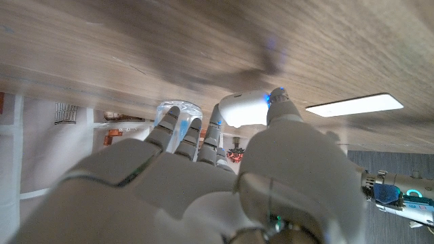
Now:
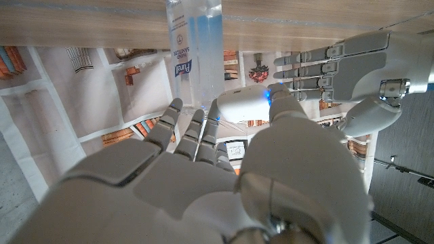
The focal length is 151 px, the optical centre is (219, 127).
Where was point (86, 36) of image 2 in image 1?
[80, 101]
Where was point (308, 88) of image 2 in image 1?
hidden
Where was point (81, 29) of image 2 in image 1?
[76, 98]
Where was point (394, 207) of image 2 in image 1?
out of view
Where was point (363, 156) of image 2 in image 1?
out of view
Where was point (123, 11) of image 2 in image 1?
[120, 99]
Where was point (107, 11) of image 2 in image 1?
[105, 96]
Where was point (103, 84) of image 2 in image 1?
[79, 139]
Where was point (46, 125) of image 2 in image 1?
out of view
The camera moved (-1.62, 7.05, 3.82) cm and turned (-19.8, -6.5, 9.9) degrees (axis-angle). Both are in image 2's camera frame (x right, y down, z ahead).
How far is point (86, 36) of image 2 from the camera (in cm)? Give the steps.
Match in image 1: (80, 101)
Lens distortion: small, but non-square pixels can throw off triangulation
Depth ≈ 39.8 cm
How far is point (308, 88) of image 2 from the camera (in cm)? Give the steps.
Match in image 1: hidden, so can't triangulate
Depth ≈ 26.8 cm
